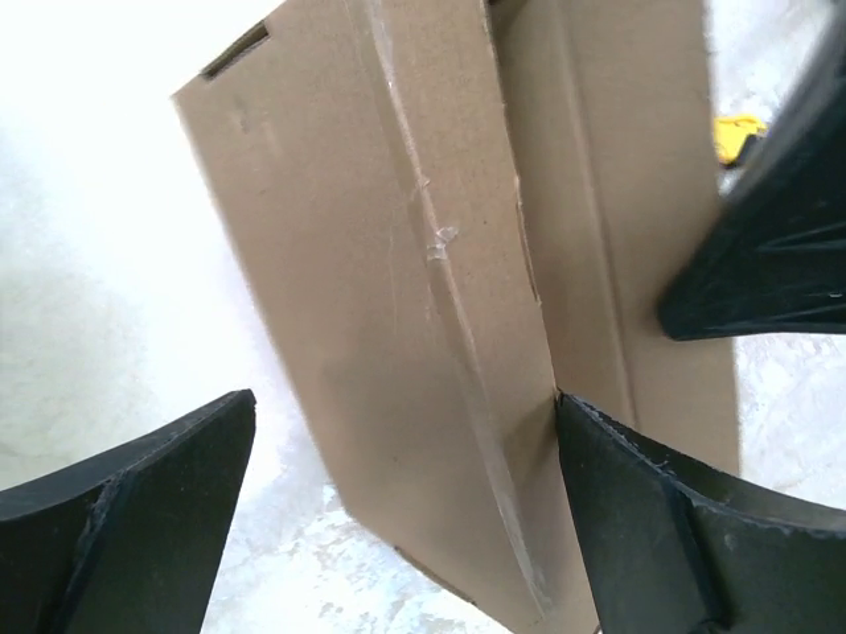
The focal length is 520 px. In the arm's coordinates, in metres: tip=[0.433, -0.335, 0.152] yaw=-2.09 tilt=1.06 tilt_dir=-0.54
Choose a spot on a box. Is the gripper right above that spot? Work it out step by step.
Box: at (357, 141)
Where the gripper would land: (403, 406)
Gap right in the picture ≈ -0.010 m
Gap up in the picture ≈ 0.055 m
Picture right, in the arm's axes = (cos(yaw), sin(yaw)) = (cos(-2.09), sin(-2.09)) = (-0.496, -0.868)
Picture up, in the arm's axes = (-sin(yaw), cos(yaw)) = (0.868, -0.496)
Move = gap right × picture right + gap up × picture up = -0.010 × (-0.496, -0.868) + 0.055 × (0.868, -0.496) = (0.053, -0.019) m
Target = tip + move = (0.433, -0.335) + (0.053, -0.019) = (0.486, -0.354) m
Distance to move = √(0.053² + (-0.019)²) = 0.056 m
Lined up (within 0.02 m)? 0.056 ≥ 0.02, so no
